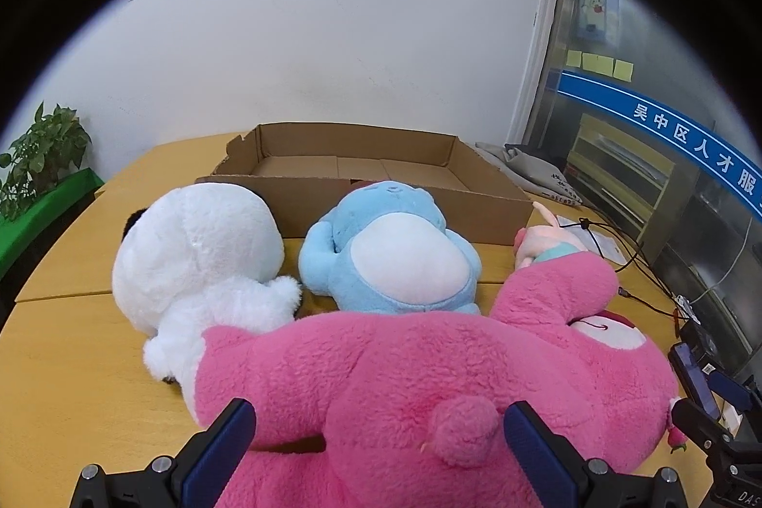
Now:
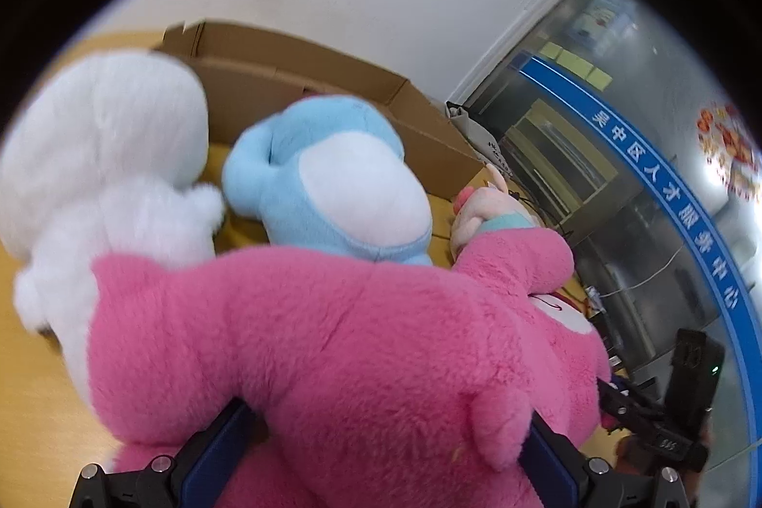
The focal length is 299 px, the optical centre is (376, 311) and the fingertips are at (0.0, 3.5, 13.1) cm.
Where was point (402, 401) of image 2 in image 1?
[382, 404]
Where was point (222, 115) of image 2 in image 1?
[294, 214]
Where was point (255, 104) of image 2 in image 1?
[316, 200]
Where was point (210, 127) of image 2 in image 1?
[282, 229]
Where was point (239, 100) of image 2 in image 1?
[304, 199]
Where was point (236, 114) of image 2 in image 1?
[305, 210]
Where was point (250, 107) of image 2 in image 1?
[313, 203]
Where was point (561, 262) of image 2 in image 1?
[596, 278]
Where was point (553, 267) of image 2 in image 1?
[587, 285]
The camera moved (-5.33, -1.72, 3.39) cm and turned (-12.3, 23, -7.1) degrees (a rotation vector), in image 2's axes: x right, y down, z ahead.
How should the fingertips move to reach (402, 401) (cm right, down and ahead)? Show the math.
Same point in image 1: (382, 404)
Lens distortion: small
With the camera's turn undone = (382, 404) rotated by (12.3, -23, 7.1) degrees = (250, 333)
Shift in x = 250 - 402 = -152 px
Pixels from centre = 250 - 376 = -126 px
Depth = (focal length × move right - pixels from centre × move ahead) / shift = (299 × (-5.33) - (-126) × 3.39) / (-152) = (-1593.67 - (-427.14)) / (-152) = -1166.53 / (-152) = 7.7 cm
Right of the camera = (x - centre x) × depth / focal length = (402 - 376) × 7.7 / 299 = 0.7 cm
Down from the camera = (y - centre y) × depth / focal length = (401 - 311) × 7.7 / 299 = 2.3 cm
From the fingertips = (right, down, depth) - fingertips = (0.7, 2.3, 7.7) - (0.0, 3.5, 13.1) = (0.7, -1.2, -5.4) cm
Is that point where the fingertips would close? no
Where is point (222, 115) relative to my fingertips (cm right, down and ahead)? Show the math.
Same point in image 1: (294, 214)
Lens distortion: too large to triangulate
Estimated depth ≈ 19.2 cm
Right of the camera ≈ -13.3 cm
Down from the camera ≈ -17.0 cm
From the fingertips = (right, down, depth) - fingertips = (-13.3, -17.0, 19.2) - (0.0, 3.5, 13.1) = (-13.3, -20.5, 6.1) cm
Is that point where the fingertips would close? no
